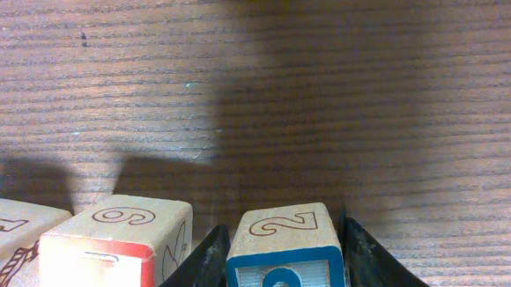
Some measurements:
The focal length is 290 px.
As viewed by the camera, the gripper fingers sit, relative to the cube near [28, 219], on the right.
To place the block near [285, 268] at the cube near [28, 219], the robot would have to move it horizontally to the left in the image.
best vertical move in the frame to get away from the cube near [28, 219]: down
